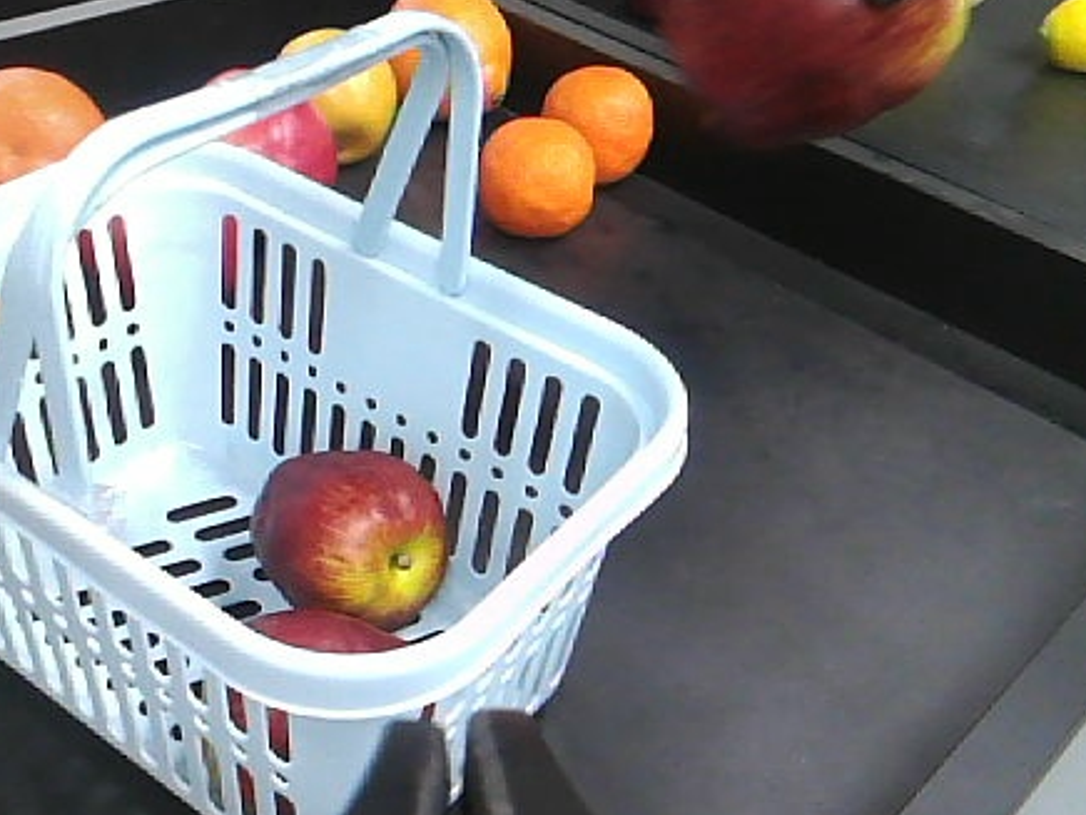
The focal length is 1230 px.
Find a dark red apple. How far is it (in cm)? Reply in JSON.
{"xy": [349, 524], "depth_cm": 48.2}
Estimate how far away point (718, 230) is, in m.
0.821
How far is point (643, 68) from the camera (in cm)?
84.1
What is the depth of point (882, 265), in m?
0.768
